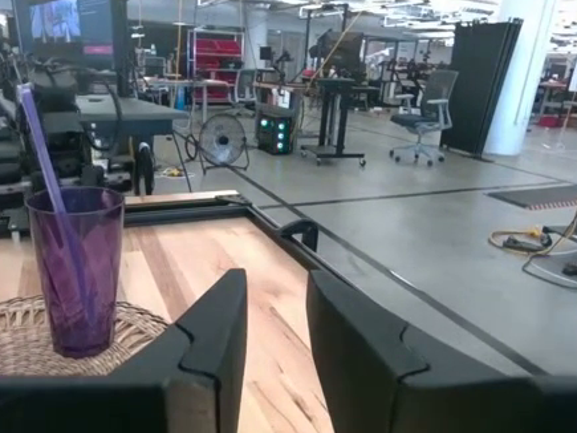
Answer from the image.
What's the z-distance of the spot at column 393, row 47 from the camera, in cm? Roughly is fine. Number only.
595
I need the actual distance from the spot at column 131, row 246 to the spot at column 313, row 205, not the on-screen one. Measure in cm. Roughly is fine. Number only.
311
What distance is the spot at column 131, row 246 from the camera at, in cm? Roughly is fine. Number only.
67
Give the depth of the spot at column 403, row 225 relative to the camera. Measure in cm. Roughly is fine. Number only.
348
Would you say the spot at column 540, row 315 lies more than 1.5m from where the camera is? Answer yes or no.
Yes
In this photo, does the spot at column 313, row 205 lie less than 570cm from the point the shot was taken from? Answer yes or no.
Yes
